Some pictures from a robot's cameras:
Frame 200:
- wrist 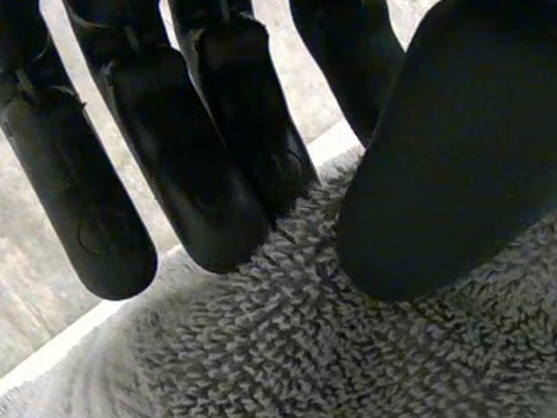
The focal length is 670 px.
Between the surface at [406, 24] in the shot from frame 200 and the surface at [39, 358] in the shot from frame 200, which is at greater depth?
The surface at [406, 24] in the shot from frame 200
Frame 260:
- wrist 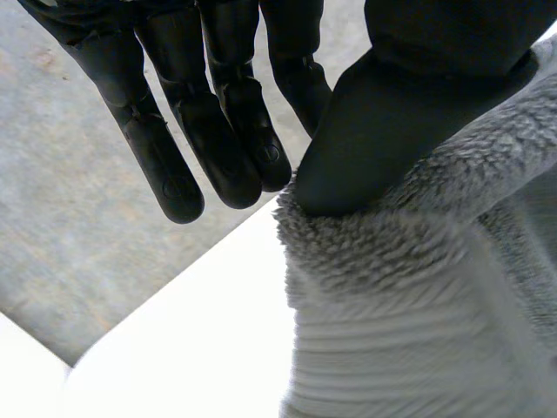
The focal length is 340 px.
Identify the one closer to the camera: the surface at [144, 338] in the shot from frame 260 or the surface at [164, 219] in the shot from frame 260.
The surface at [144, 338] in the shot from frame 260
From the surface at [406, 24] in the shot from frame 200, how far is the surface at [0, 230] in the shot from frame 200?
48.8 cm
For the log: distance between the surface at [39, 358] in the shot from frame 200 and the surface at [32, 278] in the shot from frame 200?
7.0 cm
